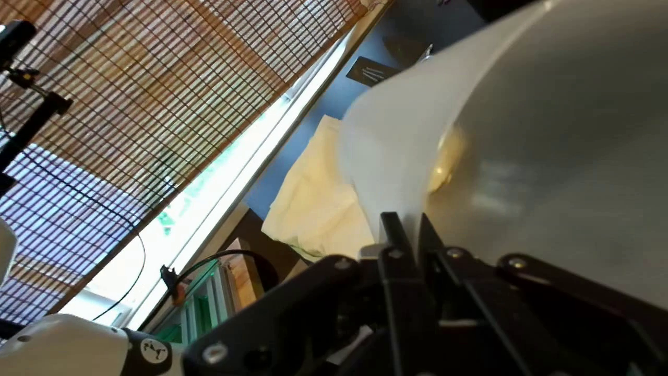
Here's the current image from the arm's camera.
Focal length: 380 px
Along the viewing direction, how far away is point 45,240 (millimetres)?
1214 millimetres
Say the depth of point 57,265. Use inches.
49.5 inches
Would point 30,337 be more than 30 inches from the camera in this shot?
no
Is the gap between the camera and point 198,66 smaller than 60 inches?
yes
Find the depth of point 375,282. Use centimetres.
12.1 centimetres
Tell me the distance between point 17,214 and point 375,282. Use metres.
1.419 metres
